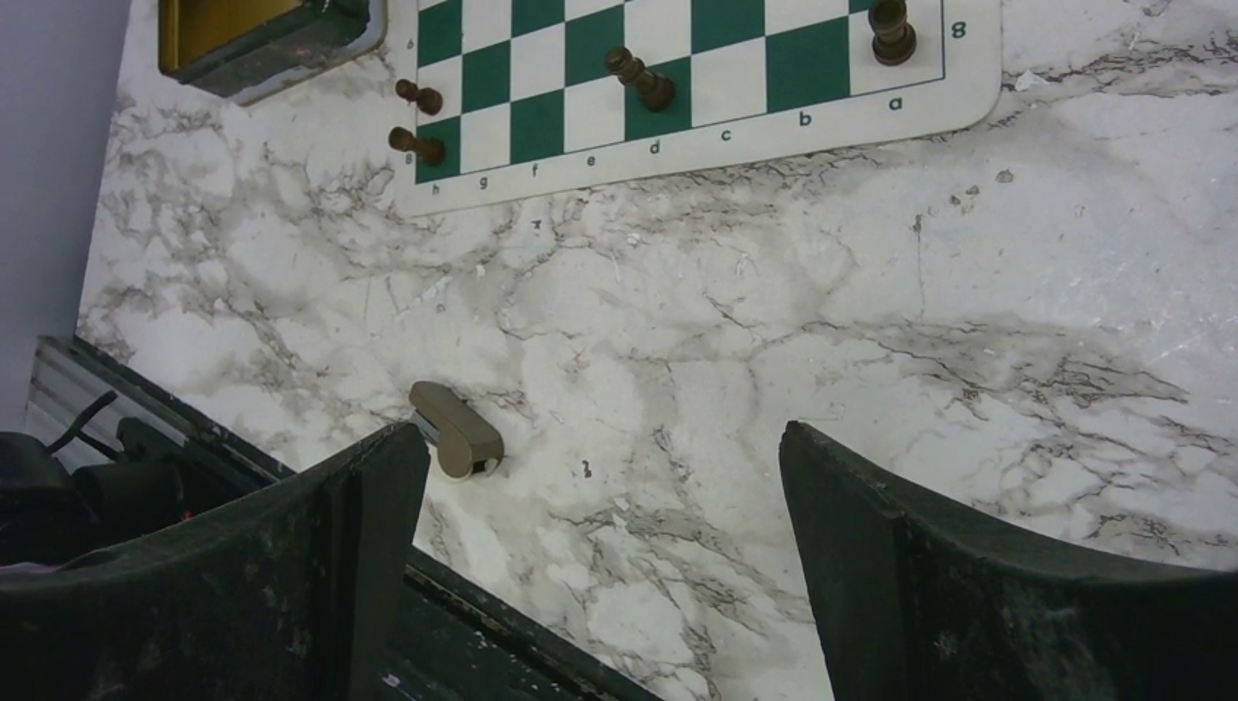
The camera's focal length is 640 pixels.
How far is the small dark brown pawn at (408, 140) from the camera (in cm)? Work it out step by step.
Physical size ≈ 3.3 cm
Edge pixels: (390, 132), (443, 157)
Size in pixels = √((443 - 390)² + (157 - 132)²) = 59 px
Distance from the camera = focal length · physical size / size in pixels = 640 · 3.3 / 59 = 35.8 cm
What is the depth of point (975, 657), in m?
0.067
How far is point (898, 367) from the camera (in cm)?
26.5
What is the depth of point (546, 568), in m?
0.347
